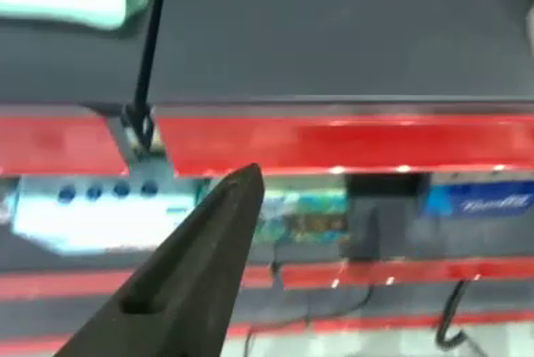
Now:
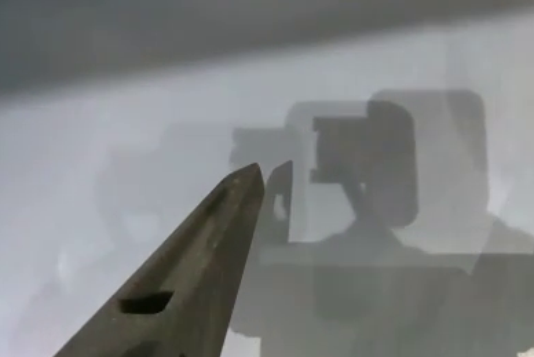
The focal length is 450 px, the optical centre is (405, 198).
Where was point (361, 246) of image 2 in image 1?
[423, 21]
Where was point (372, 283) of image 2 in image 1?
[427, 38]
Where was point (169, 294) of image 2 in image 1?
on the gripper
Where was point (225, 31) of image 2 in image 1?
out of view
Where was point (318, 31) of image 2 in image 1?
out of view
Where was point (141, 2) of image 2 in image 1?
out of view
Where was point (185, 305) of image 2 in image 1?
on the gripper
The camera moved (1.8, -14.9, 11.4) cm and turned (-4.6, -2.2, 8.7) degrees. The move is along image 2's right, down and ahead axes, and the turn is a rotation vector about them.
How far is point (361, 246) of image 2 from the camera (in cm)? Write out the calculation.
Match in image 1: (423, 21)
Lens distortion: small
Corrected for the turn = (423, 21) rotated by (4.6, 2.2, -8.7) degrees = (410, -24)
Disparity in y = -24 − 246 = -270 px
Pixels from centre = -24 − 198 = -222 px
Depth = (focal length × move down − pixels from centre × move ahead) / disparity = (450 × (-14.9) − (-222) × 11.4) / (-270) = (-6705 − (-2530.8)) / (-270) = -4174.2 / (-270) = 15.5 cm
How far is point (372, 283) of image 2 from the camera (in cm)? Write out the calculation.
Match in image 1: (427, 38)
Lens distortion: small
Corrected for the turn = (427, 38) rotated by (4.6, 2.2, -8.7) degrees = (417, -7)
Disparity in y = -7 − 283 = -290 px
Pixels from centre = -7 − 198 = -205 px
Depth = (focal length × move down − pixels from centre × move ahead) / disparity = (450 × (-14.9) − (-205) × 11.4) / (-290) = (-6705 − (-2337)) / (-290) = -4368 / (-290) = 15.1 cm
